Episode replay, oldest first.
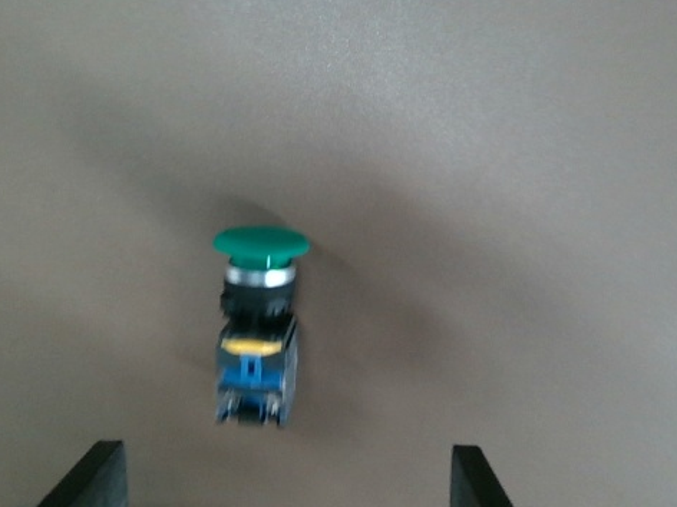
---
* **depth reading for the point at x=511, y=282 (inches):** 10
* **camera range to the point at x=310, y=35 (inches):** 9
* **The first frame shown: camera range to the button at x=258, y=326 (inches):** 9
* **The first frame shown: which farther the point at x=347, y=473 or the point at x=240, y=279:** point at x=347, y=473
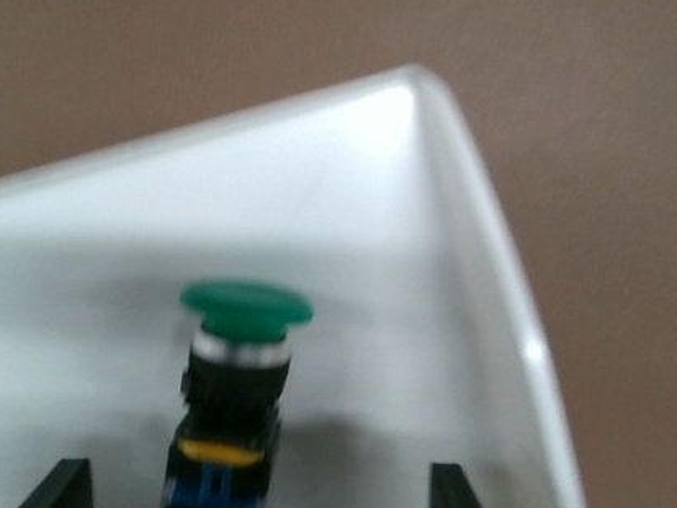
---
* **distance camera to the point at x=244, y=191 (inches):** 8
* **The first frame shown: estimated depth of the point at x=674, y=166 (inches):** 9
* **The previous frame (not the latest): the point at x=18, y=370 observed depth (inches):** 10
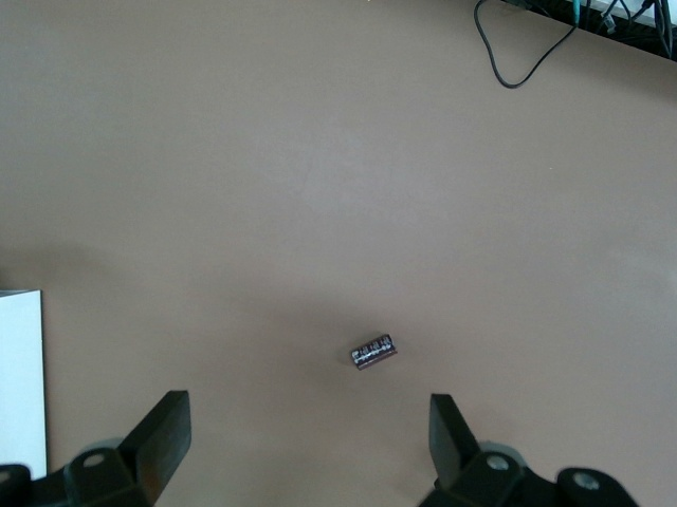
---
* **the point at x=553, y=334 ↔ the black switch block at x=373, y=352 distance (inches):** 11
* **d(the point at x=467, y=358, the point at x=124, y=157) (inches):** 23
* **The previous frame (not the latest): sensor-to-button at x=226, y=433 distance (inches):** 7
